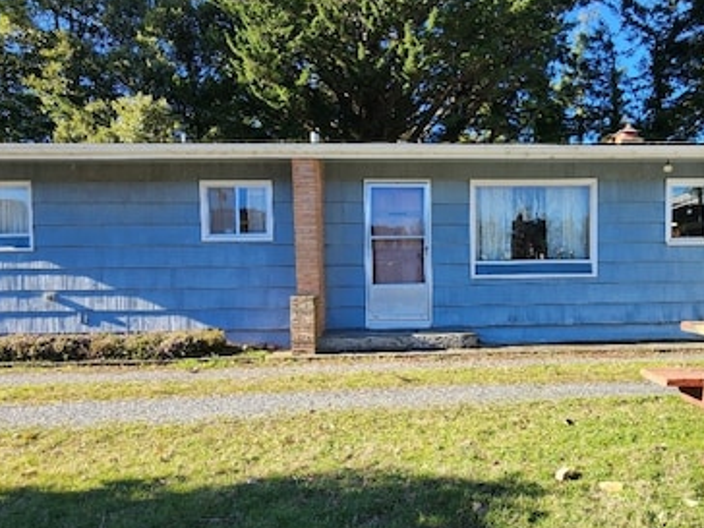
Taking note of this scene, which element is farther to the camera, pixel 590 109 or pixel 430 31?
pixel 590 109

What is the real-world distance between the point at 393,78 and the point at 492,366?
10.9 meters

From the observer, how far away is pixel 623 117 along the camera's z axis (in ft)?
66.4

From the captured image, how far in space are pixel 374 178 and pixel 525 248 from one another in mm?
2535

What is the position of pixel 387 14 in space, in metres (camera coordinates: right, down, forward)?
(0.94, -5.91, 15.18)

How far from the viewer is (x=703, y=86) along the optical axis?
1883 centimetres

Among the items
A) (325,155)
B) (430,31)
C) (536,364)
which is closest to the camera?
(536,364)

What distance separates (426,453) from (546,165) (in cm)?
660

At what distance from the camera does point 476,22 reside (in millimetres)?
15198

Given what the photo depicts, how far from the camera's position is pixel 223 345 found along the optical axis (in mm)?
8537

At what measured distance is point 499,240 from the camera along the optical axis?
931 centimetres

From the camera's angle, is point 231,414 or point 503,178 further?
point 503,178

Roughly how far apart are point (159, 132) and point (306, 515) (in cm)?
1514

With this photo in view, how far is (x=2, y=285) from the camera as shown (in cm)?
957

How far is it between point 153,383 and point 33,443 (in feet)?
6.94

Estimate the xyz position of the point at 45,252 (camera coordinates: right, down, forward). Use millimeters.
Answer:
(-4306, -126, 9534)

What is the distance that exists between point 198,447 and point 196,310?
5.39 m

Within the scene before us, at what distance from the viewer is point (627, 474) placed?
10.1 ft

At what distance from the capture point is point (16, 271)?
9.56 metres

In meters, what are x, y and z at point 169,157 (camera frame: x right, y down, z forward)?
(-2.39, -1.40, 8.82)

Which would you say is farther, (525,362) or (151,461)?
(525,362)

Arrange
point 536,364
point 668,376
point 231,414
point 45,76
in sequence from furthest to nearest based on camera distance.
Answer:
point 45,76 > point 536,364 > point 231,414 > point 668,376

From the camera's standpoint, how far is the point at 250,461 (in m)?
3.76
